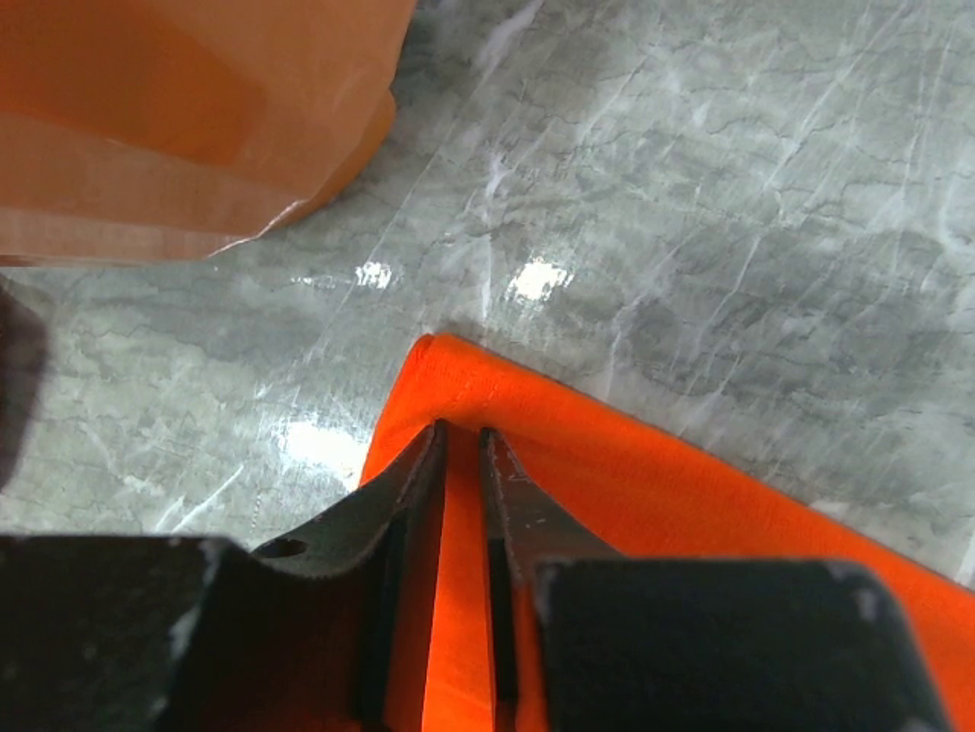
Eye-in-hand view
Input: how far from the orange cloth at (648, 491) are the gripper tips right now
Give it in centimetres.
Output: 5cm
